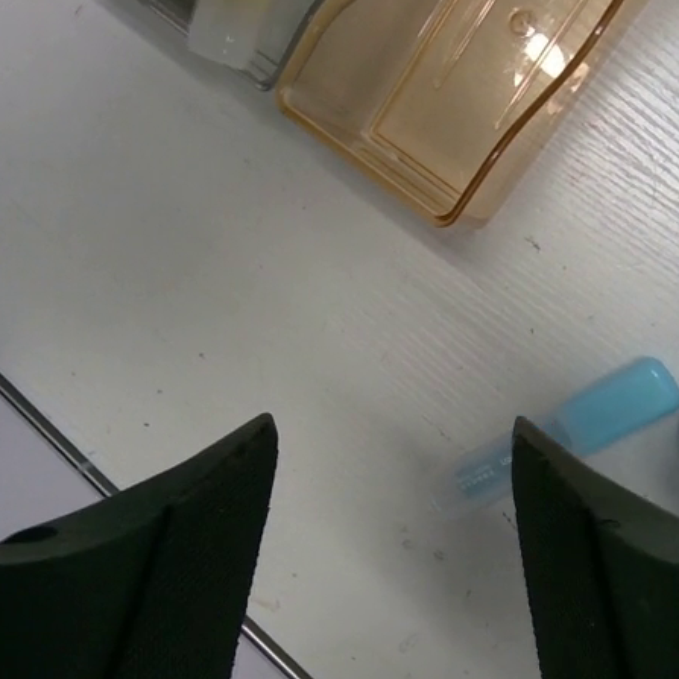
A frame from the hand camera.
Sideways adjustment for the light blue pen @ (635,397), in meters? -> 0.091 m to the right.
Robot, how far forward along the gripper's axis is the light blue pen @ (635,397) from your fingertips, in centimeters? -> Roughly 5.5 cm.
